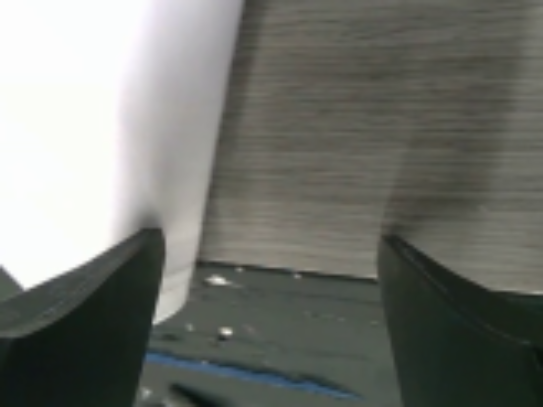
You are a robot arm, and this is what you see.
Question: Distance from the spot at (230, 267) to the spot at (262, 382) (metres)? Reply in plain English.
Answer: Roughly 0.06 m.

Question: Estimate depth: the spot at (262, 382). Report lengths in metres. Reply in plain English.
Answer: Its depth is about 0.21 m.

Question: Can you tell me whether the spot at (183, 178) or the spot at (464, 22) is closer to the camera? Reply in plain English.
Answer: Should be the spot at (464, 22).

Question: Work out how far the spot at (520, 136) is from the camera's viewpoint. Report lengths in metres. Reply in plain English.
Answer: Somewhere near 0.12 m.

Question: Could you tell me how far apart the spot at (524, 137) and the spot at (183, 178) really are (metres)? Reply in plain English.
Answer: About 0.10 m, straight-line.

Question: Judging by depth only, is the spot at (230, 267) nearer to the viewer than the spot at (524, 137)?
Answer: No

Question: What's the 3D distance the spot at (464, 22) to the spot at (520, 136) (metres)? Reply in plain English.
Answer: About 0.03 m.

